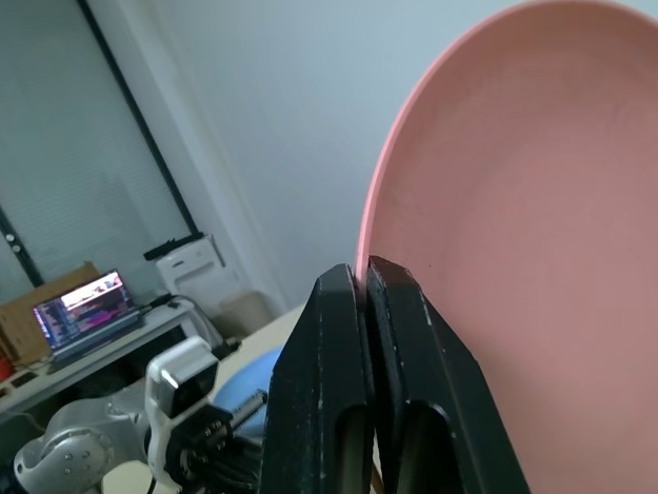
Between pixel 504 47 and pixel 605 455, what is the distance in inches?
4.95

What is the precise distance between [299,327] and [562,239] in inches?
4.19

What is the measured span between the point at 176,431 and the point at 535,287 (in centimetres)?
26.0

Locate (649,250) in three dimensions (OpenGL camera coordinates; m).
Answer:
(0.113, -0.001, -0.146)

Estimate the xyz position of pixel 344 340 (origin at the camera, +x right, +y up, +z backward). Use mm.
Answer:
(3, -15, -67)

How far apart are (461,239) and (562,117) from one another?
2.40 inches

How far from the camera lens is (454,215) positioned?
12.5 cm

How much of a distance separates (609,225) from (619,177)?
0.019 metres

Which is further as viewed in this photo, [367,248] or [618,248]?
[618,248]

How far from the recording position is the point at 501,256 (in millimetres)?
130

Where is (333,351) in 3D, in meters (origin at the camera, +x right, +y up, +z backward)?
(0.001, -0.016, -0.065)

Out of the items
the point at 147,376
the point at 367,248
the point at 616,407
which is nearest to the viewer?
the point at 367,248

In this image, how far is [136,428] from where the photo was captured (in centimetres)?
32.1

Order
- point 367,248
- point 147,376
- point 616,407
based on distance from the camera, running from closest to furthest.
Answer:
point 367,248
point 616,407
point 147,376

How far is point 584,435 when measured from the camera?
0.126 metres

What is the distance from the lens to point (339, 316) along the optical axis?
0.071 meters

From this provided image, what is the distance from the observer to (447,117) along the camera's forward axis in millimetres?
118

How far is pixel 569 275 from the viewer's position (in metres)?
0.136

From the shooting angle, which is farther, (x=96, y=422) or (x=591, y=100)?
(x=96, y=422)

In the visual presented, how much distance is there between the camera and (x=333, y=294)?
0.250 ft

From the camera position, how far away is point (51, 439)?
0.312 metres

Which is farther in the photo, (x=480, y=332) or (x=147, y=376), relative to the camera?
(x=147, y=376)

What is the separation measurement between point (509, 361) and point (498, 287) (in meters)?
0.022
